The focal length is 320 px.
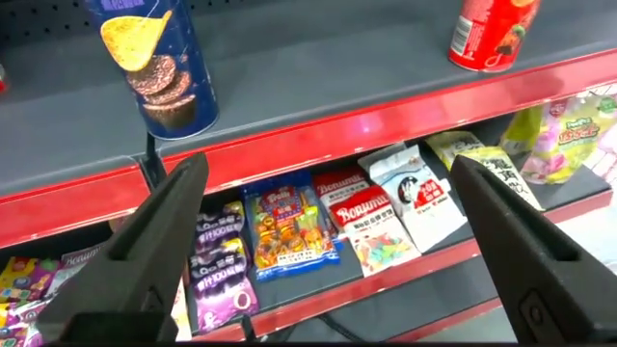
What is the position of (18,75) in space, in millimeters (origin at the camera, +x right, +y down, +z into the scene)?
(-333, -118, 363)

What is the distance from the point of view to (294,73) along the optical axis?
335 mm

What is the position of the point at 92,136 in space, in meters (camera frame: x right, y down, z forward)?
(-0.192, -0.037, 0.280)

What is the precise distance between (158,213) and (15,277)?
0.760 metres

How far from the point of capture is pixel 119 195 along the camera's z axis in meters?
0.264

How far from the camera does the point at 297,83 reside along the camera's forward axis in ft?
1.051

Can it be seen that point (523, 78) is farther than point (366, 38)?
No

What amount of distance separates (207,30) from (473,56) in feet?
1.076

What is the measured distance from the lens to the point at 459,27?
1.049 ft

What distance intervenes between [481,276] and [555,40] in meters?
0.850

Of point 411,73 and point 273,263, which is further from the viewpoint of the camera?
point 273,263

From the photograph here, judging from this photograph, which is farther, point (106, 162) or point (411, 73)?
point (411, 73)

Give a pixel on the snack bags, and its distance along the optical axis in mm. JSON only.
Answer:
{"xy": [288, 226], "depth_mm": 644}

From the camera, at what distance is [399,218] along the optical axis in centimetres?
67.1

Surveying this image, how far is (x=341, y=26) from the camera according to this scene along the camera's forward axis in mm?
411

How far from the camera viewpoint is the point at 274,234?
63.3 cm

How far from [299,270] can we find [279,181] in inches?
8.26

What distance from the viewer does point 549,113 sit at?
2.121 feet
